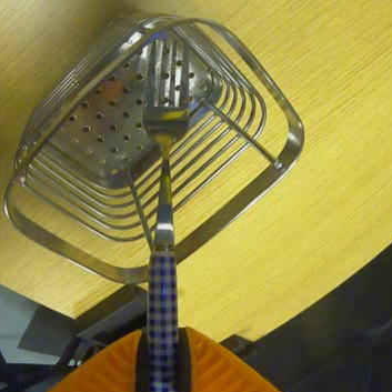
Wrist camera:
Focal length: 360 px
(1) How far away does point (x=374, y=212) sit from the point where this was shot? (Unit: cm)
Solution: 35.1 centimetres
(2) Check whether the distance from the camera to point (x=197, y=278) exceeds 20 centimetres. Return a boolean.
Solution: true
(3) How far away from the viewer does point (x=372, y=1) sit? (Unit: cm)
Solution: 21.1 centimetres
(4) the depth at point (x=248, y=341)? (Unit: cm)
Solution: 42.0 centimetres
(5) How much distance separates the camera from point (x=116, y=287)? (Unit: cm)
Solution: 30.0 centimetres
